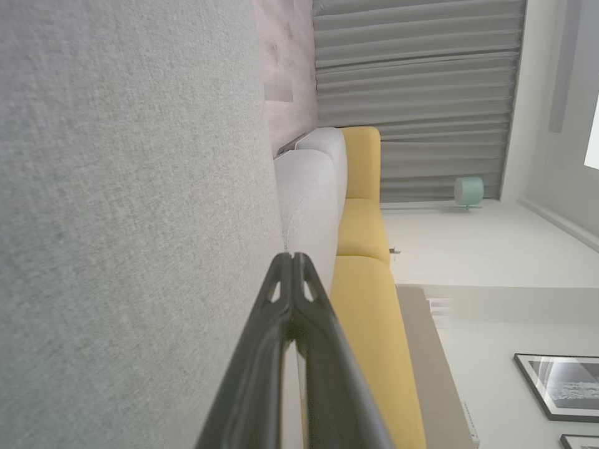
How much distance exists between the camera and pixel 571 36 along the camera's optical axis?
9.129ft

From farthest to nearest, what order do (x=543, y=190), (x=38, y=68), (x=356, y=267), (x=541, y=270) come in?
(x=543, y=190) → (x=541, y=270) → (x=356, y=267) → (x=38, y=68)

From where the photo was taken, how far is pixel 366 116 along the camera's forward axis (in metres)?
3.513

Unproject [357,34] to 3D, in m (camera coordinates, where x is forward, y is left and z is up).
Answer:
(3.263, -0.602, 1.994)

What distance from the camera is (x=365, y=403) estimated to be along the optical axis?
0.180 feet

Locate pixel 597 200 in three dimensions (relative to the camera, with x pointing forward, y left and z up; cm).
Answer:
(246.2, -241.7, 19.7)

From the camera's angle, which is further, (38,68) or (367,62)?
(367,62)

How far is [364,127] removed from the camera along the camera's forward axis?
283.1cm

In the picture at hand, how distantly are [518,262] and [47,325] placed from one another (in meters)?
2.664

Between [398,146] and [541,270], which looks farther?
[398,146]

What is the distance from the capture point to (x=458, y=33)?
10.187 feet

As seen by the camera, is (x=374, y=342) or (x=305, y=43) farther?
(x=305, y=43)

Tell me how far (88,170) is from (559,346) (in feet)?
7.911

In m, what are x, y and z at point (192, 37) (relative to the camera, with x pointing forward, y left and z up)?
(0.200, 0.070, 0.123)

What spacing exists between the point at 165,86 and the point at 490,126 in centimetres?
393.4

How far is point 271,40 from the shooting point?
1.720m

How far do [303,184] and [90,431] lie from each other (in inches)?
33.82

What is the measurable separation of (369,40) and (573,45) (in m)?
1.849

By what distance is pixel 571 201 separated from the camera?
2.762 meters

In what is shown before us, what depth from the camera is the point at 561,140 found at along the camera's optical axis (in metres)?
2.928

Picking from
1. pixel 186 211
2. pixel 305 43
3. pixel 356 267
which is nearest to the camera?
pixel 186 211

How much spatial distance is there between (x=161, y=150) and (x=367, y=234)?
6.380 feet

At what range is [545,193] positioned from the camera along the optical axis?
10.344 feet
